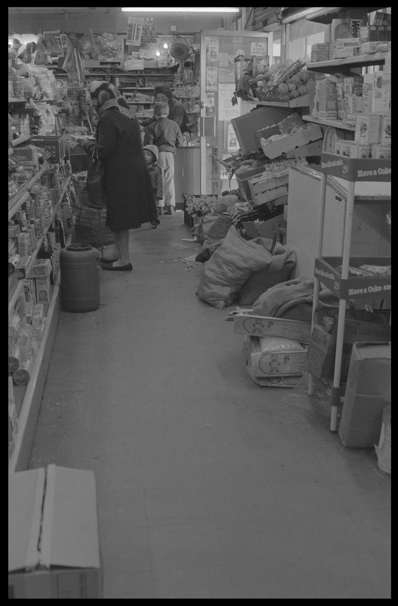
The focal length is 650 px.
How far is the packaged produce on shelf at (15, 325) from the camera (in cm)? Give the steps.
Edges: (15, 313), (11, 337)
Real size: about 13.0 cm
Size in pixels = sqrt((15 - 11)^2 + (337 - 313)^2) = 24 px
Distance from the camera = focal length * real size / size in pixels = 650 * 13.0 / 24 = 352.1 cm
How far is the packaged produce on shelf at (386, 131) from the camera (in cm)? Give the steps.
Edges: (385, 116), (385, 144)
Real size: about 15.4 cm
Size in pixels = 144 - 116 = 28 px
Distance from the camera = focal length * real size / size in pixels = 650 * 15.4 / 28 = 357.5 cm
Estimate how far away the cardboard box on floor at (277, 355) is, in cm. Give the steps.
Edges: (247, 357), (306, 357)
Real size: about 38.3 cm
Size in pixels = 306 - 247 = 59 px
Distance from the camera = focal length * real size / size in pixels = 650 * 38.3 / 59 = 421.9 cm
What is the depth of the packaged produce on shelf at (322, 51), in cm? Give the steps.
Edges: (310, 53), (332, 53)
Real size: about 16.9 cm
Size in pixels = 332 - 310 = 22 px
Distance from the camera = focal length * real size / size in pixels = 650 * 16.9 / 22 = 499.3 cm
